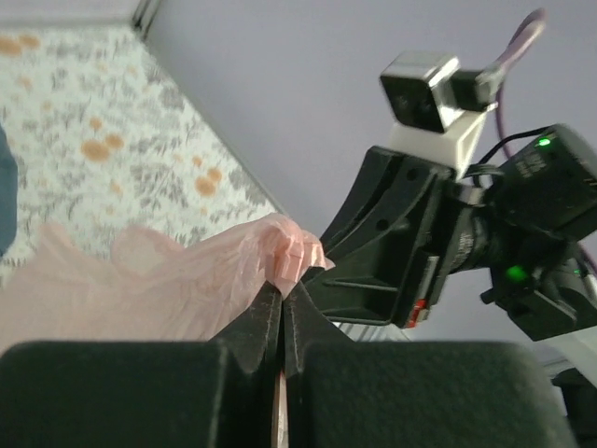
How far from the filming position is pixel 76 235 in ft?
1.663

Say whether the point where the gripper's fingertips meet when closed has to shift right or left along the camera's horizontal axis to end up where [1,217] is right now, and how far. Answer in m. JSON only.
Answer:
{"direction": "left", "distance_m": 0.333}

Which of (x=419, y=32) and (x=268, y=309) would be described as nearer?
(x=268, y=309)

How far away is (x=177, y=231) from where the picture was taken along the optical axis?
0.613 m

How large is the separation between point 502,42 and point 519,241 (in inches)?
15.80

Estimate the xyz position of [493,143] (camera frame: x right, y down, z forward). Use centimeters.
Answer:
(30.2, -12.5, 62.4)

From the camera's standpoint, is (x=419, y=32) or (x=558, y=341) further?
(x=419, y=32)

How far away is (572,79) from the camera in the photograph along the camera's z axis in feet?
1.814

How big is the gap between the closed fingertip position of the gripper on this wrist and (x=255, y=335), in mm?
62

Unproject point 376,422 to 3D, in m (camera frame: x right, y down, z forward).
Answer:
(0.006, 0.015, 0.030)

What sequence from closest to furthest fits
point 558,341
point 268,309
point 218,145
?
point 268,309 → point 558,341 → point 218,145

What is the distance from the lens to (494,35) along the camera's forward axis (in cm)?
57.2

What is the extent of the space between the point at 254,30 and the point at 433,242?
635mm

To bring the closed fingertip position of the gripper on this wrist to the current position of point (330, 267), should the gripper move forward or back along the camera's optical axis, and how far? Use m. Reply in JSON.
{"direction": "forward", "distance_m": 0.073}

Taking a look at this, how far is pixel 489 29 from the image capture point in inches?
22.53

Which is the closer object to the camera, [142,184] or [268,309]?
[268,309]

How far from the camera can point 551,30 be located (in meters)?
0.540

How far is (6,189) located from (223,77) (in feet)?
1.541

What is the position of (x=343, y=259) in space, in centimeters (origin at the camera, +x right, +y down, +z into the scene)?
(2.5, 2.0, 22.4)

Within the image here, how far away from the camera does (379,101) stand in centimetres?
68.7

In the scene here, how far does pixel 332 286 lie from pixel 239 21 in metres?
0.670

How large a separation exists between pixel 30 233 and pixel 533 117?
698mm

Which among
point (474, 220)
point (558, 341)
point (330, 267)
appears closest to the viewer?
point (330, 267)

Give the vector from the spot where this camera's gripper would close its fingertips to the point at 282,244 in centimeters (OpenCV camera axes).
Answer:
(0.0, -1.4, -2.5)

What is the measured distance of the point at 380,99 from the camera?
2.242 feet

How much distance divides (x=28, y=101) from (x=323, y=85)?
463 millimetres

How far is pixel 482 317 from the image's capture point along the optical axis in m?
0.765
